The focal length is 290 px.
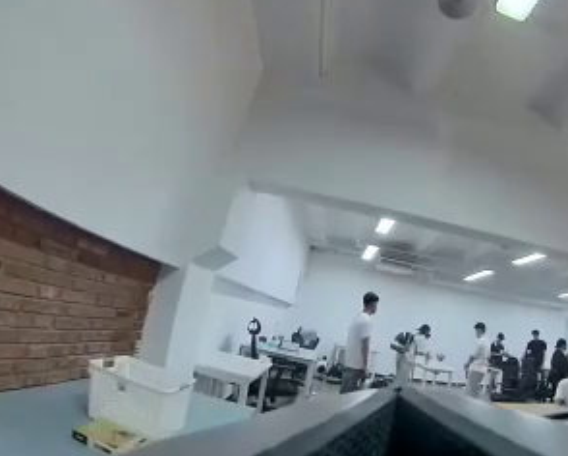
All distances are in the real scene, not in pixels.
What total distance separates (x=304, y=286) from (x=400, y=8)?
14.871ft

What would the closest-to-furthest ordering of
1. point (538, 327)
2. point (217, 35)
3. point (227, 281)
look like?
point (217, 35) < point (227, 281) < point (538, 327)

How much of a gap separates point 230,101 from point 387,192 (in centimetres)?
126.5

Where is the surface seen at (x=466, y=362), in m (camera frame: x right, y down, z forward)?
(2.997, 2.371, 4.002)

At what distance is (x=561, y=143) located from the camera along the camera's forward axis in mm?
1871

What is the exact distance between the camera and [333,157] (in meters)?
2.120

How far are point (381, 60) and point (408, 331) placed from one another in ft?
13.657

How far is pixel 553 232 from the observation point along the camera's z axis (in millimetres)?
1675

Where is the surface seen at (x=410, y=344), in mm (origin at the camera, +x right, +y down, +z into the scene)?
(2034, 2009, 4354)

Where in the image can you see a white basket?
[140,391]

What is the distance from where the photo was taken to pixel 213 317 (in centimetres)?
303.5

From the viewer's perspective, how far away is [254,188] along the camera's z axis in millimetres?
2272

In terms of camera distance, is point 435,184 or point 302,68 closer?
point 435,184

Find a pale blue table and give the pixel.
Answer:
(18,439)

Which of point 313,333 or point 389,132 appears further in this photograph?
point 313,333

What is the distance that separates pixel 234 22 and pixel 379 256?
13.560ft

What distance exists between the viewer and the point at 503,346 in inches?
147.43

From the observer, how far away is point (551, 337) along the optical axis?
137.59 inches

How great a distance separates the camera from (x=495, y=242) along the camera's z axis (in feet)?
6.130
